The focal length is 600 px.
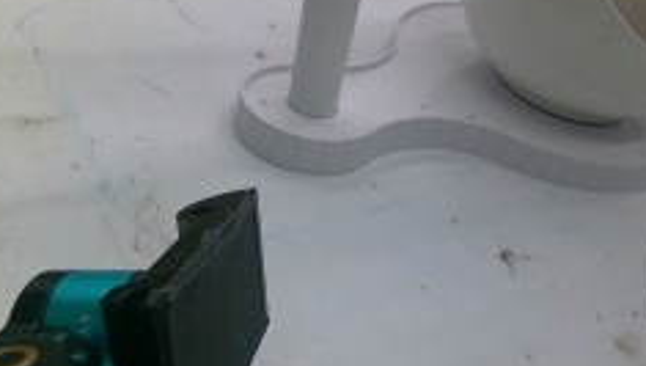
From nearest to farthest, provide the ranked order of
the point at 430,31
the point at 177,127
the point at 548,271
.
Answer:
the point at 548,271 < the point at 177,127 < the point at 430,31

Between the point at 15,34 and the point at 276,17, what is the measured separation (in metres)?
0.123

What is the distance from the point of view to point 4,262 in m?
0.177

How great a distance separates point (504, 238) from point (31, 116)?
0.583ft

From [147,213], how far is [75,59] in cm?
9.7

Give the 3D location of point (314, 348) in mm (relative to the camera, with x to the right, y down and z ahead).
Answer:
(-2, 47, 170)

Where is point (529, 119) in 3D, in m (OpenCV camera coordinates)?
(0.097, -0.030, 0.273)

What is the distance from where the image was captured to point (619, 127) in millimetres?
286

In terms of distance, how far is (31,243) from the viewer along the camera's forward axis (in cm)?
18.5

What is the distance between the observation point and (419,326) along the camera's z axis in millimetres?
182

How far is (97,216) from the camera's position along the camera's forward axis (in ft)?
0.647

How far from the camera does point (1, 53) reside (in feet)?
0.846

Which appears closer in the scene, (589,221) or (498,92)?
(589,221)

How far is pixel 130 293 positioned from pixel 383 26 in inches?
11.14

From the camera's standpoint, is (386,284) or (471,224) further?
(471,224)

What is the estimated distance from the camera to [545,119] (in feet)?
0.906

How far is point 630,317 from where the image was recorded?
0.655ft

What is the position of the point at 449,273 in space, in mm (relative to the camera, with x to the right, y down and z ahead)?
(44, 32, 202)

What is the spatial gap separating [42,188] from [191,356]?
0.146 m

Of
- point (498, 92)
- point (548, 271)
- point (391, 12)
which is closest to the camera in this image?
point (548, 271)

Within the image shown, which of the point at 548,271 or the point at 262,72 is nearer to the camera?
the point at 548,271

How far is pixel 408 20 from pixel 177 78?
13.8cm

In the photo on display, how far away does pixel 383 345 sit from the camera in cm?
17.4
